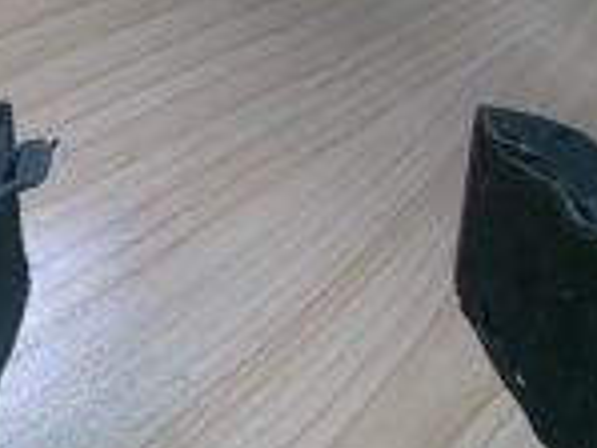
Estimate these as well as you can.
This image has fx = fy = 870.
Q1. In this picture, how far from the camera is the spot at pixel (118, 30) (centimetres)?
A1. 21.0

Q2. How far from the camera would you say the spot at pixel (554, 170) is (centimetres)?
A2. 9.4

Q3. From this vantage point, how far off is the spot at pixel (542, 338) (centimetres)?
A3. 9.6

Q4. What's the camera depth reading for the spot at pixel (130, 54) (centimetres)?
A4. 20.7

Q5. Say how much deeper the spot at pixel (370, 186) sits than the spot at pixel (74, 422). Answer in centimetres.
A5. 7.5

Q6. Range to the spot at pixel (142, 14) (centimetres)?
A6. 21.8

